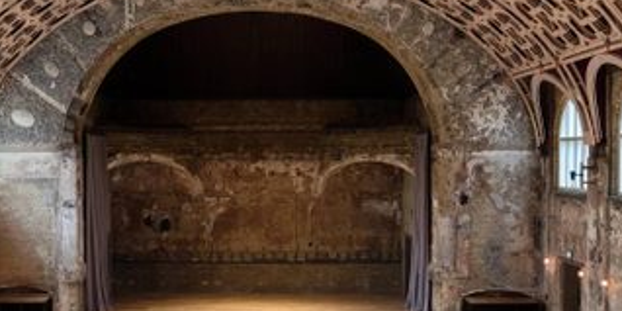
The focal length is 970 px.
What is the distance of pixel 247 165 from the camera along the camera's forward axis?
103 ft

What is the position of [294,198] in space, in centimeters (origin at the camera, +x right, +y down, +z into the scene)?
(-55, 140, 3155)

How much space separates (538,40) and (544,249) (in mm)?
6004

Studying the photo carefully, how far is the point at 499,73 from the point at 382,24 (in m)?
3.29

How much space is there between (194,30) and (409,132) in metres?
7.41

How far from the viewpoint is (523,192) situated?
25112 millimetres

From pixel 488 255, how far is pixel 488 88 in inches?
168

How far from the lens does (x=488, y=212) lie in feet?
82.8

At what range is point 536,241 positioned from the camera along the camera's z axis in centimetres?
2516

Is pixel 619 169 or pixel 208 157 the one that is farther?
pixel 208 157

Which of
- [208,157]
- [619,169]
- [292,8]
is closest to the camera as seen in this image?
[619,169]

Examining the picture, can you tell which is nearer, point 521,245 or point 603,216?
point 603,216

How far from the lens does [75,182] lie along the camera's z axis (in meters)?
24.9

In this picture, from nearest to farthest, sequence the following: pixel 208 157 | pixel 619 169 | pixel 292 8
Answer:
pixel 619 169, pixel 292 8, pixel 208 157

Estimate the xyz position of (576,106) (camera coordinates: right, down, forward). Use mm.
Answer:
(5819, -1071, 21747)

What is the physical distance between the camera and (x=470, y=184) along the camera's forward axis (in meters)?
25.2

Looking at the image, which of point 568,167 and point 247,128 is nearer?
point 568,167

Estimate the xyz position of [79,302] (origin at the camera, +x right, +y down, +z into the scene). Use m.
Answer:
(-6.11, 3.87, 25.18)

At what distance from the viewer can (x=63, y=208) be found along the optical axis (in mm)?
24847

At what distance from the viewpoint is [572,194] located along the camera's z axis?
23.1 meters

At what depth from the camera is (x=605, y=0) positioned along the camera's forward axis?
1702 cm

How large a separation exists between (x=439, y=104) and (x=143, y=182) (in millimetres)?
11308

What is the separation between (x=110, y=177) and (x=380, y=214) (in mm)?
8953
